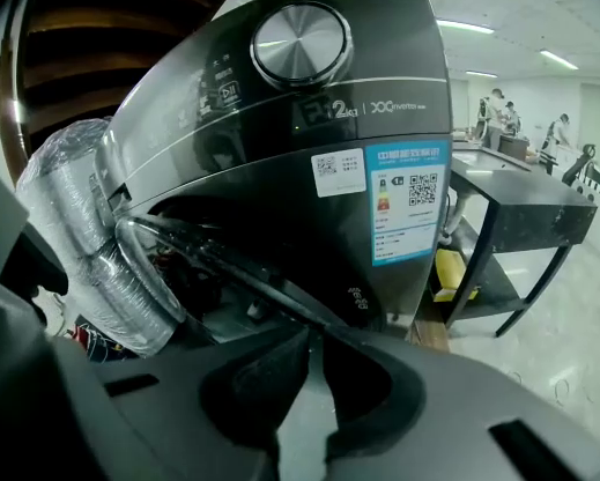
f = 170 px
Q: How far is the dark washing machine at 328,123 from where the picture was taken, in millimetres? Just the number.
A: 106
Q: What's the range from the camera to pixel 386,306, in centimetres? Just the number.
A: 20.3
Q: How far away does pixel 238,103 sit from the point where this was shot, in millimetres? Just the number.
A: 110
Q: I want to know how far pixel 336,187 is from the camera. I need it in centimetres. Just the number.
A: 13.0
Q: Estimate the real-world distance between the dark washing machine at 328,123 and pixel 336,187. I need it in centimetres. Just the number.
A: 4.8
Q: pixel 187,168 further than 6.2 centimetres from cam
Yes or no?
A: yes
